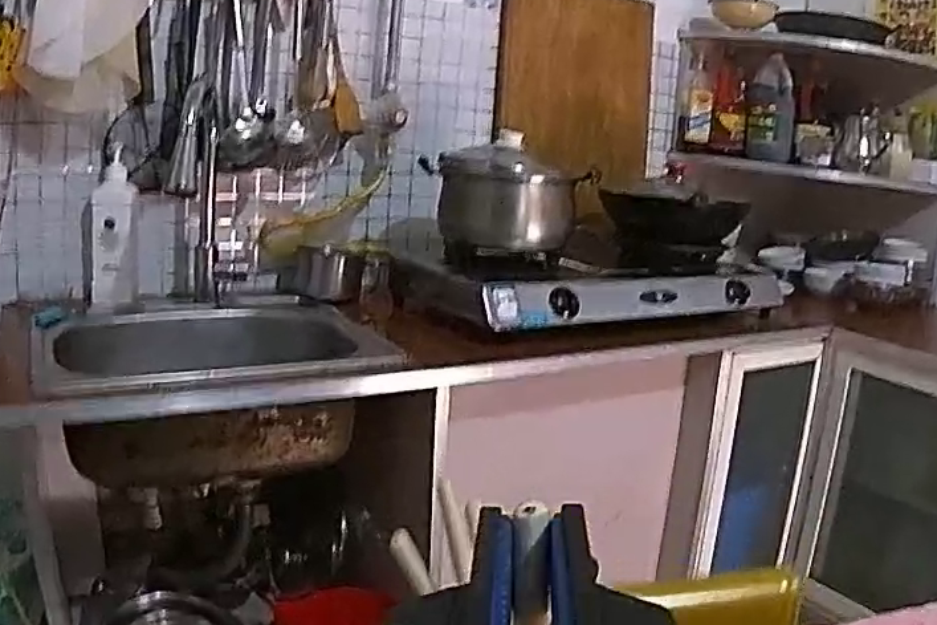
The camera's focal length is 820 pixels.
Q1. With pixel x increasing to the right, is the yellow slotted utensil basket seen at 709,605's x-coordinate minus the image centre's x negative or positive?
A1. positive

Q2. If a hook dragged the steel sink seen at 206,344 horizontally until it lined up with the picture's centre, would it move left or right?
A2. right

